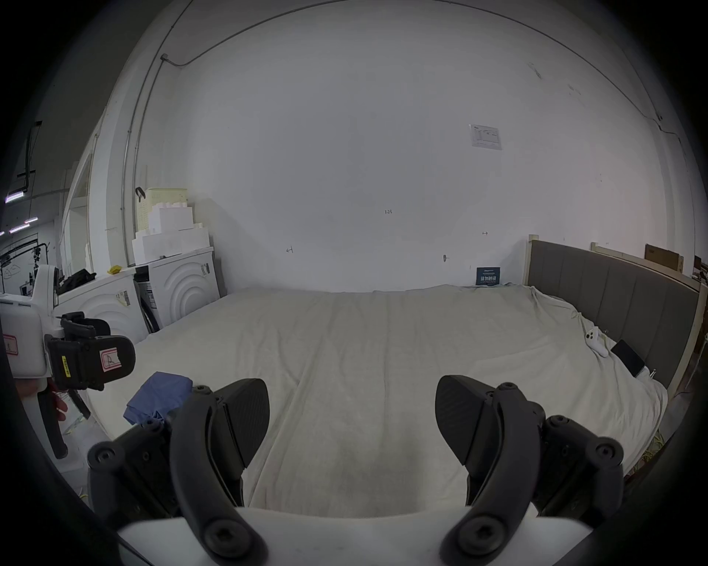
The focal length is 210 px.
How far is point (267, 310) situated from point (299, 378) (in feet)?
1.85

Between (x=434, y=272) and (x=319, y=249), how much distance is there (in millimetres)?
729

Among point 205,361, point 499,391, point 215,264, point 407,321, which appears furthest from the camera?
point 215,264

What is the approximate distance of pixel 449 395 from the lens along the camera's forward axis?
9.2cm

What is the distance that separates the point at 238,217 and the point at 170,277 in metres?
0.64

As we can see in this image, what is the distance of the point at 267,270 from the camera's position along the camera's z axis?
1.39 metres

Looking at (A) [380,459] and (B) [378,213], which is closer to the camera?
(A) [380,459]

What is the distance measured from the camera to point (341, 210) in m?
1.22

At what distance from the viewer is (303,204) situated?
48.82 inches

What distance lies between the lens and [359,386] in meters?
0.48

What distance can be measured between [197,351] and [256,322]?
0.964ft

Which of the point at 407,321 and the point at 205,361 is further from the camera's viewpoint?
the point at 407,321

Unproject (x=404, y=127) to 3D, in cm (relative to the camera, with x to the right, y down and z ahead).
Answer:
(30.5, -95.2, 102.7)

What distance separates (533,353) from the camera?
0.47m

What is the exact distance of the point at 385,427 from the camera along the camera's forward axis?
359 millimetres

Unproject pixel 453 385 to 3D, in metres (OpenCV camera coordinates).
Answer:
(0.050, 0.052, 0.092)

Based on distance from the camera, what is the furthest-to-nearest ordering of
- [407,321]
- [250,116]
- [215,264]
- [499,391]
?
[215,264] > [250,116] > [407,321] > [499,391]

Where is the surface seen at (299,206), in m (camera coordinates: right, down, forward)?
(-0.346, -0.491, 1.247)

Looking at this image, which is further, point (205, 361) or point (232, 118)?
point (232, 118)

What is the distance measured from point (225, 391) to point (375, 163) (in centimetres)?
130.5

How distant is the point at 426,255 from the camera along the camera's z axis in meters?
1.22

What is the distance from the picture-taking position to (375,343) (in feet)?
2.20

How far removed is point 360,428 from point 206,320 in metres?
0.89
